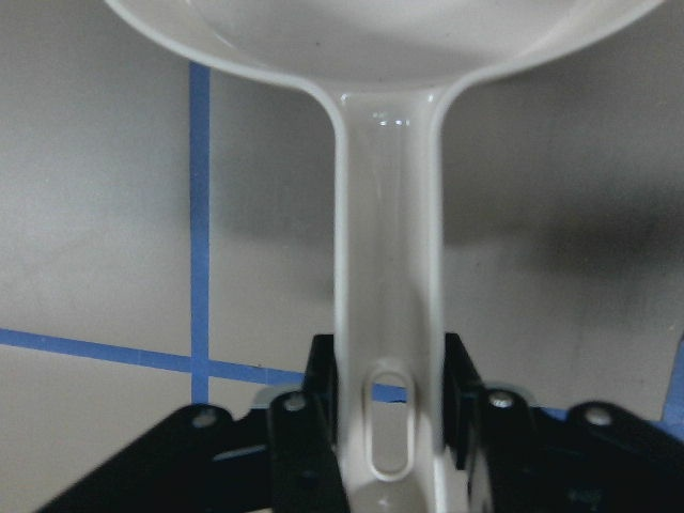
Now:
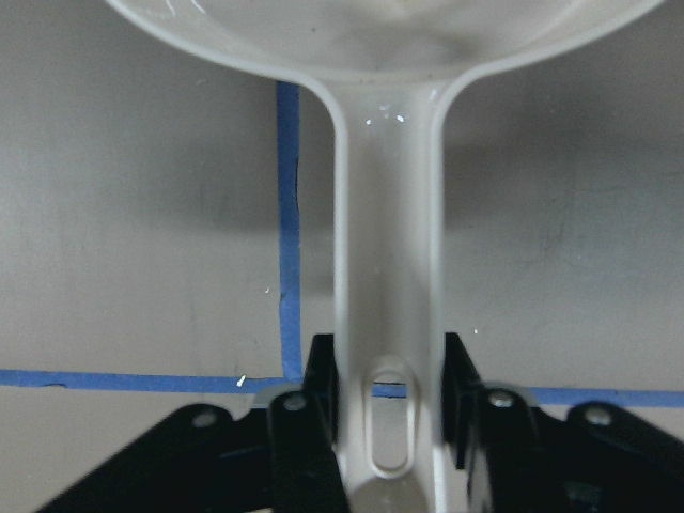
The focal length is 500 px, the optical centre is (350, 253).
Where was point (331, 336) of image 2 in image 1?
on the gripper
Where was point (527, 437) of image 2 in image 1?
on the gripper
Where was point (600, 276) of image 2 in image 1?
out of view
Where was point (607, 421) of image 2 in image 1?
on the gripper
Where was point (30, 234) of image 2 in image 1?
hidden
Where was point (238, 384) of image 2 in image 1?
hidden
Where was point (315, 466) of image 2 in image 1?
on the gripper
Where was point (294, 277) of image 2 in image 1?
out of view
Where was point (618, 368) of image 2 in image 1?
out of view
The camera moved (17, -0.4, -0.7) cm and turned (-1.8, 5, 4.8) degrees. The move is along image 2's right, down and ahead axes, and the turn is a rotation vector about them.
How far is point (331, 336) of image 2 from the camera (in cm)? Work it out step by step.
Same point in image 1: it moves with the camera, so can't triangulate
Depth by eye ~ 14.9 cm
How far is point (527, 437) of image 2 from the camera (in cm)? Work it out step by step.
Same point in image 1: it moves with the camera, so can't triangulate
Depth by eye ~ 9.6 cm
